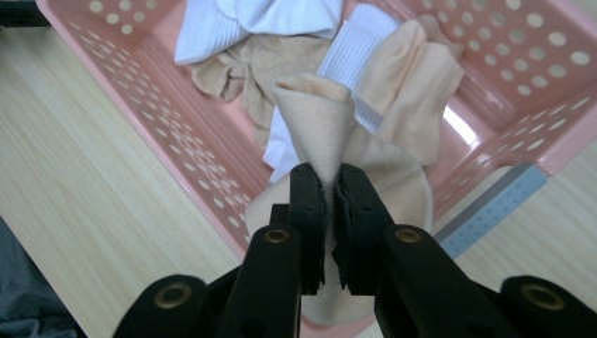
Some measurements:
What distance separates the point at <48, 188> from the camera? (Unit: m)

0.287 meters

What distance separates the point at <183, 80> from the camera? (Unit: m)

0.267 meters

What distance separates the point at <49, 183> from the camera? (Unit: m)

0.287 meters

